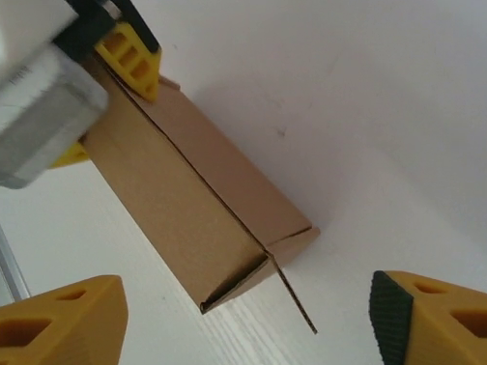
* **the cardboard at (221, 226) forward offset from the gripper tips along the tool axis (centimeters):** 6
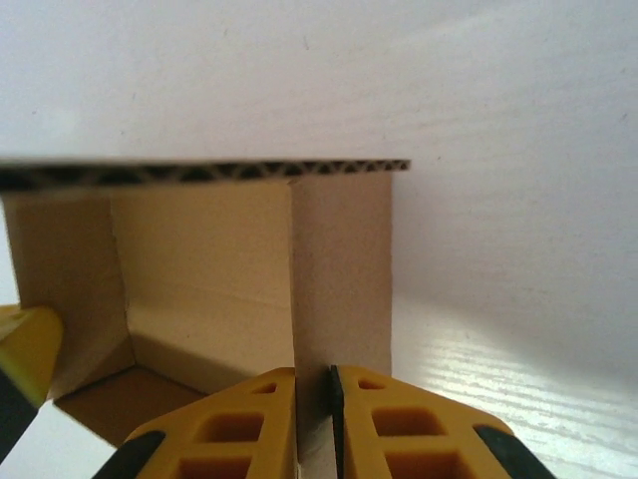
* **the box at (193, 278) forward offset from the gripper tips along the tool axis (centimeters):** 6
